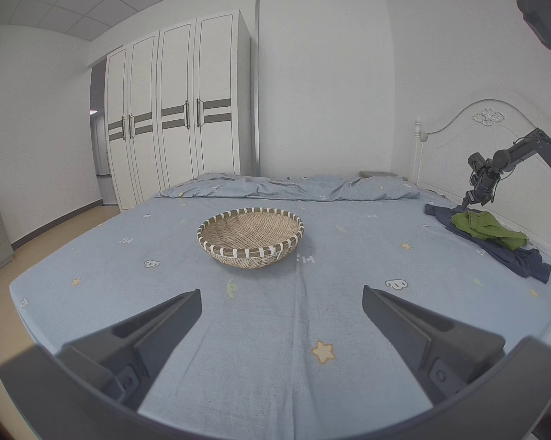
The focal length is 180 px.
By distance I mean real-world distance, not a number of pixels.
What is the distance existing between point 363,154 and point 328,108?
25.27 inches

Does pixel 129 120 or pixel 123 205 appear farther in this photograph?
pixel 123 205

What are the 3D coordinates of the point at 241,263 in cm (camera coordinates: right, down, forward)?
(-7.1, 9.2, 37.1)

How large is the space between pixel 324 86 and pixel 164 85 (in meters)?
1.58

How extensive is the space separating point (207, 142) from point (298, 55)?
134.9 cm

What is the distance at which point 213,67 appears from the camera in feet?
3.62

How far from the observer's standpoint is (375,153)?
1.76 metres

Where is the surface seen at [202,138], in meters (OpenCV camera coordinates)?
(-0.628, -0.678, 1.353)

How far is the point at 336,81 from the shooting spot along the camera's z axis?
148.7cm

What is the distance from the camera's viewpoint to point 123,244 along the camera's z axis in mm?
502

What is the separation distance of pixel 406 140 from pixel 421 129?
0.33 meters

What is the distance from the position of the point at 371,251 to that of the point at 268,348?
0.38 meters

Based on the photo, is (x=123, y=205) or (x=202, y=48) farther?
(x=123, y=205)

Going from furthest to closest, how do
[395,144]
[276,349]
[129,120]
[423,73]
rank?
[395,144] > [129,120] > [423,73] > [276,349]

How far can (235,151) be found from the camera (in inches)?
54.69

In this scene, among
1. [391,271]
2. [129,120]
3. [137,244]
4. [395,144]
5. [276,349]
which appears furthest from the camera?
[395,144]

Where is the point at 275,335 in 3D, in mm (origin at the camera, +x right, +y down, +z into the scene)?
(-2, 189, 265)

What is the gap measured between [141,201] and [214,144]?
106.7cm

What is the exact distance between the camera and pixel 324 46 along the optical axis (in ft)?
4.36

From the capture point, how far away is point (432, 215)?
2.185 ft

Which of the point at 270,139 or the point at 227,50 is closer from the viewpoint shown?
the point at 227,50

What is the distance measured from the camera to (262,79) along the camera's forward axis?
1540 millimetres

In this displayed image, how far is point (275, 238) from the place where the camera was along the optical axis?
0.54 m
